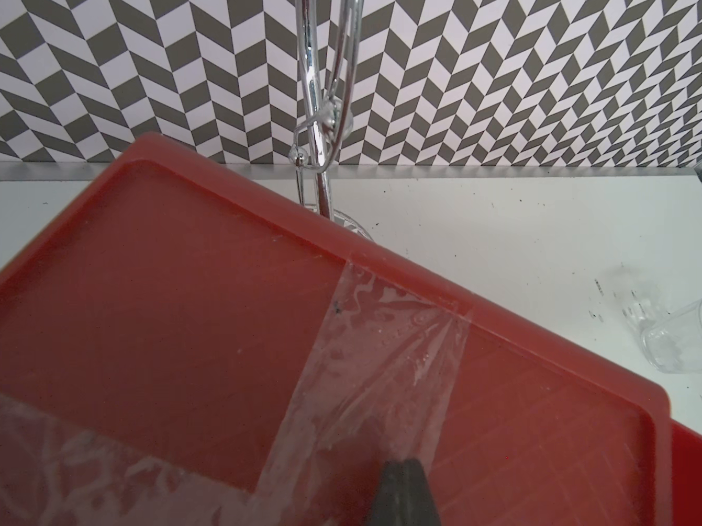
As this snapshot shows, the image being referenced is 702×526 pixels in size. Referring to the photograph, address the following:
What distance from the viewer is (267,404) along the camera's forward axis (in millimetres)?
106

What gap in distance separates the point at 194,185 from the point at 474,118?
1.303 ft

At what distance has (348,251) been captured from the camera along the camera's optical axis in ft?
0.408

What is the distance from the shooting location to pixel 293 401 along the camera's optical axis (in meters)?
0.107

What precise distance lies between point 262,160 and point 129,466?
0.381m

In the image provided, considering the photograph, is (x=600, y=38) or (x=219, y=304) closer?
(x=219, y=304)

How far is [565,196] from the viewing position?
50.3cm

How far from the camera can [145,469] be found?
94 millimetres

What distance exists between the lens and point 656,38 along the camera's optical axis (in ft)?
1.221

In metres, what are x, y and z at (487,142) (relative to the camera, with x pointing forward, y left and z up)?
(0.467, -0.187, 0.154)

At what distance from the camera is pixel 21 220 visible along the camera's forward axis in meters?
0.346

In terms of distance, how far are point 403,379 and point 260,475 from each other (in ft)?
0.158

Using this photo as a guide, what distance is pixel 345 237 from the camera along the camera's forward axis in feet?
0.413

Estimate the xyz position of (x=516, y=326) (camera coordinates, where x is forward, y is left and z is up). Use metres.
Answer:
(0.125, -0.060, -0.021)

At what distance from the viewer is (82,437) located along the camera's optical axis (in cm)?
9.4

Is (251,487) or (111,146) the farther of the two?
(111,146)

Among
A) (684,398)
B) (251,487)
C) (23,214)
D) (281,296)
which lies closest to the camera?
(251,487)

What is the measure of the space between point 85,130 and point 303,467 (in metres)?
0.401

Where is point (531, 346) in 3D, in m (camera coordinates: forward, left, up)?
(0.123, -0.064, -0.028)

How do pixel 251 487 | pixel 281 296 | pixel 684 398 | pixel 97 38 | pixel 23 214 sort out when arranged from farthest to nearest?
1. pixel 684 398
2. pixel 23 214
3. pixel 97 38
4. pixel 281 296
5. pixel 251 487

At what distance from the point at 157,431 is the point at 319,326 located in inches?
2.01

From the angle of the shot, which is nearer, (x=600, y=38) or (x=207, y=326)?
(x=207, y=326)

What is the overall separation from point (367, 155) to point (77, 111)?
0.302 metres
